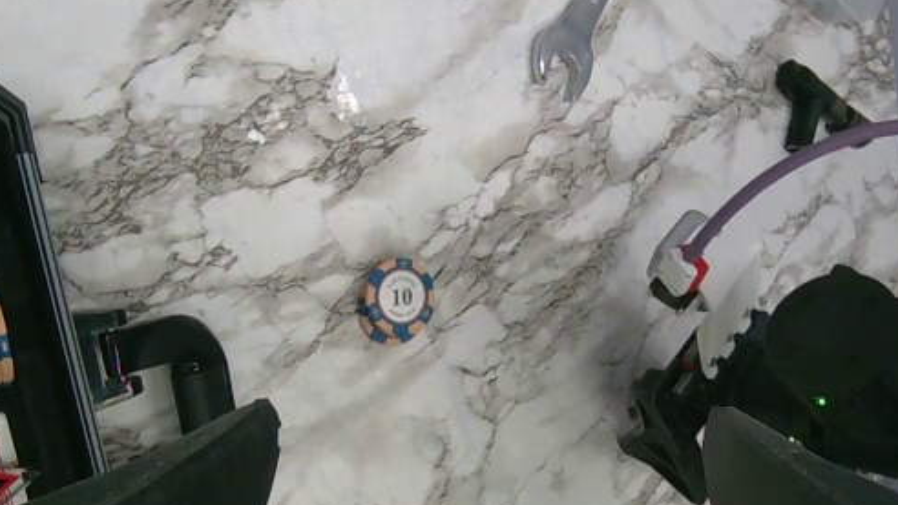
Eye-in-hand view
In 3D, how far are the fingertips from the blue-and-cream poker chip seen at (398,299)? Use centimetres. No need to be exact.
23
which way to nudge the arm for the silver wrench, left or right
right
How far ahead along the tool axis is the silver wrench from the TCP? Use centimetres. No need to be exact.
34
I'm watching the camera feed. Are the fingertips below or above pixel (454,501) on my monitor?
above
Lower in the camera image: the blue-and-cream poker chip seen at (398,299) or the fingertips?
the fingertips
